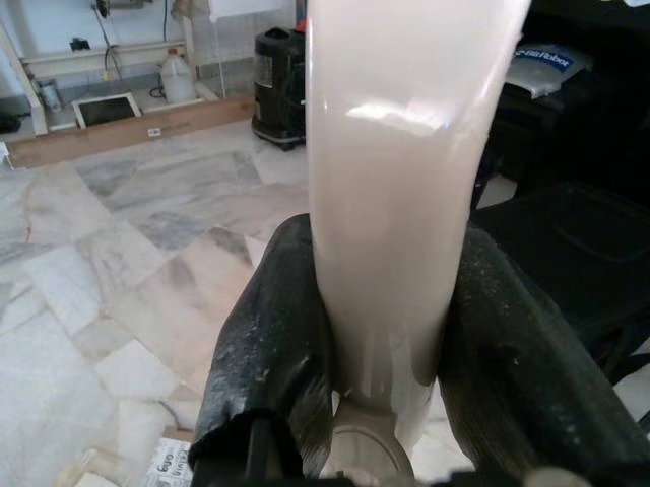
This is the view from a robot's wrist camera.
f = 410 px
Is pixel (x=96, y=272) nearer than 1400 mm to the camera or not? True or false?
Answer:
true
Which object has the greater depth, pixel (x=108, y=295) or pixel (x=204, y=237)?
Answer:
pixel (x=204, y=237)
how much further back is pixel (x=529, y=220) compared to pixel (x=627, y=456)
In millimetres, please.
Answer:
833 mm
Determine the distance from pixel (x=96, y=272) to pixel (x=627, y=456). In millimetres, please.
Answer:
1219 mm
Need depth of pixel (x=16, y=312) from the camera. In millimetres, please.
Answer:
993 mm
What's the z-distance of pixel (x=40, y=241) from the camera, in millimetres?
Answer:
1187 mm
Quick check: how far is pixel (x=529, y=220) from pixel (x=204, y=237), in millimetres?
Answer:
857 mm
